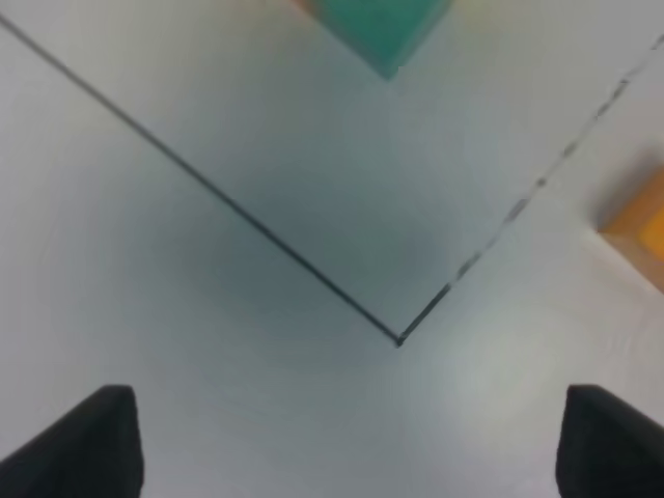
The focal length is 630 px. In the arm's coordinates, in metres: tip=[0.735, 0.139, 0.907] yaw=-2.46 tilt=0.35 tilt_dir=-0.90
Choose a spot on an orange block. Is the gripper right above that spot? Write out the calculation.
Orange block: pixel (635, 232)
Where the gripper would land: (343, 299)
Error right in the picture ≈ 0.118 m
Error up in the picture ≈ 0.030 m
Picture right, in the arm's axes = (cos(yaw), sin(yaw)) = (cos(-2.46), sin(-2.46)) = (-0.777, -0.630)
Picture up, in the arm's axes = (-sin(yaw), cos(yaw)) = (0.630, -0.777)
Move = error right × picture right + error up × picture up = 0.118 × (-0.777, -0.630) + 0.030 × (0.630, -0.777) = (-0.073, -0.098) m
Goal = tip + move = (0.735, 0.139) + (-0.073, -0.098) = (0.662, 0.041) m
Length of the move = √((-0.073)² + (-0.098)²) = 0.122 m
Lined up (within 0.02 m)? 0.122 ≥ 0.02, so no
